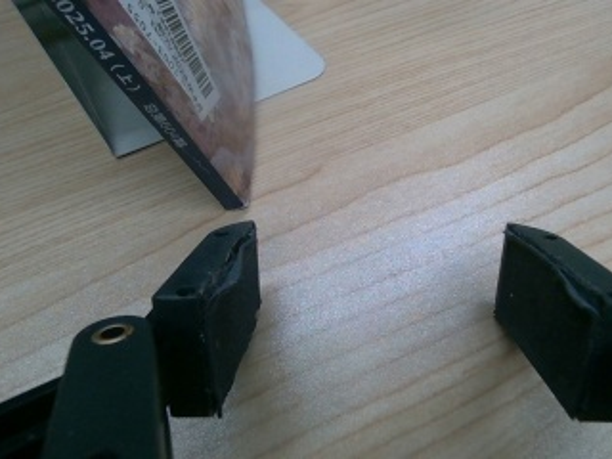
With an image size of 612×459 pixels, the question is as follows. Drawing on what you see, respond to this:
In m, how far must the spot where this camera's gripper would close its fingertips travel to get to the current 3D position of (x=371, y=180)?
0.027

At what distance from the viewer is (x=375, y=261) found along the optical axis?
0.111m

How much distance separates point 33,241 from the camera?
4.80 inches

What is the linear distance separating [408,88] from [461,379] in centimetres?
10.5

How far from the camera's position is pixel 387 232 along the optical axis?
116 millimetres

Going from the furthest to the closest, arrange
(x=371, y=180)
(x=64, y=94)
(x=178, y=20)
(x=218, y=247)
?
(x=64, y=94) → (x=371, y=180) → (x=178, y=20) → (x=218, y=247)

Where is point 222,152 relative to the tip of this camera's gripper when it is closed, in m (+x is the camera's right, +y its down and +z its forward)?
(-0.041, -0.028, 0.001)

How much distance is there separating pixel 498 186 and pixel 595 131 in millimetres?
46

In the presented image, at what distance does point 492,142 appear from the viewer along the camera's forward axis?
13.4 cm

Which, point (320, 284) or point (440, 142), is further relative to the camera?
point (440, 142)

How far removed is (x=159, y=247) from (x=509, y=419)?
0.097m

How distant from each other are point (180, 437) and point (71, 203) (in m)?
0.079

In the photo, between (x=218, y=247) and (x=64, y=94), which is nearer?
(x=218, y=247)

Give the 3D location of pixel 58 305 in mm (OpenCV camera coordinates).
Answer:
(-63, 19, 111)

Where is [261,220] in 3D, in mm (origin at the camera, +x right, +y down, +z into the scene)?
(-13, -2, 122)

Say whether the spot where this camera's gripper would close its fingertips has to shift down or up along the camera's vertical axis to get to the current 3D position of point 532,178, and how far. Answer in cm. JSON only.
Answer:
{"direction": "up", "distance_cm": 2.3}

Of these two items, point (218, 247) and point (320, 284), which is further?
point (320, 284)

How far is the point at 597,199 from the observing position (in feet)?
0.387

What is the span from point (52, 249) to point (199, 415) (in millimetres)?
76

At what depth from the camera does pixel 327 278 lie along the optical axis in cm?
11.0

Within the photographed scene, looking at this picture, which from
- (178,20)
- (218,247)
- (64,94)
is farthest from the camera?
(64,94)

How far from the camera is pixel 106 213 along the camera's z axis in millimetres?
126

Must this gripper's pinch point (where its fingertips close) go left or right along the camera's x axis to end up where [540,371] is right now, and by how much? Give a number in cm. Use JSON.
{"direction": "right", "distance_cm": 2.5}

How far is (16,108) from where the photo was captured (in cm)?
15.6

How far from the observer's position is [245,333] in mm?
89

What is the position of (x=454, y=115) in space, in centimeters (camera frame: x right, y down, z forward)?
(5.2, -4.0, 14.2)

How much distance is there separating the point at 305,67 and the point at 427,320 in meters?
0.107
